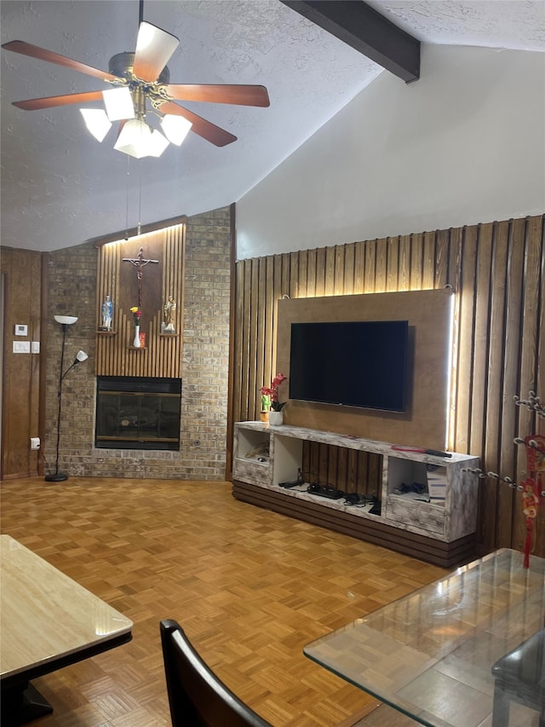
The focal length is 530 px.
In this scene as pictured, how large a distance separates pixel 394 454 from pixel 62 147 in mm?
3341

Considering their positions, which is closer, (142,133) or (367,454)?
(142,133)

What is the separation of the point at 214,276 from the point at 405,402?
2.75 meters

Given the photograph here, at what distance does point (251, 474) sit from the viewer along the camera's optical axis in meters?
4.97

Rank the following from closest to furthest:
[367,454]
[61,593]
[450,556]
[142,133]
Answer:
[61,593]
[142,133]
[450,556]
[367,454]

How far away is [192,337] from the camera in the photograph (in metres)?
5.90

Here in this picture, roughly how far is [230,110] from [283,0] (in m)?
1.21

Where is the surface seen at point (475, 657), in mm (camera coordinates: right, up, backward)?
(576, -834, -1518)

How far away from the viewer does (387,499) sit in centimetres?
393

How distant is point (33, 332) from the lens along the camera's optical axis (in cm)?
582

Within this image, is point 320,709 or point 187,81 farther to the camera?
point 187,81

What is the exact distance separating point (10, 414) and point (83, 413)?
73 cm

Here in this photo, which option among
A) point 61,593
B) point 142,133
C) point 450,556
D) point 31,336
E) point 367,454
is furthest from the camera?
point 31,336

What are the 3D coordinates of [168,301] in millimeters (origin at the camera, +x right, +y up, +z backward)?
(-1151, 686, -5902)

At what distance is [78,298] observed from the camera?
5898 millimetres

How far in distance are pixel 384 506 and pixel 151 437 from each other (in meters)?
2.96

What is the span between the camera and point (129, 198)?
5062 millimetres

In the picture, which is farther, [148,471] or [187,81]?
[148,471]

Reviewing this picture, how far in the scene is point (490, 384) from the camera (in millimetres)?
3748

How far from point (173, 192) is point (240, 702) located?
16.4ft

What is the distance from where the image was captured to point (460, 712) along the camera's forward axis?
4.07 ft

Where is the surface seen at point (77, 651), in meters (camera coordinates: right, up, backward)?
(-0.58, -0.86, -1.59)

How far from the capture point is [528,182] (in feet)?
11.7
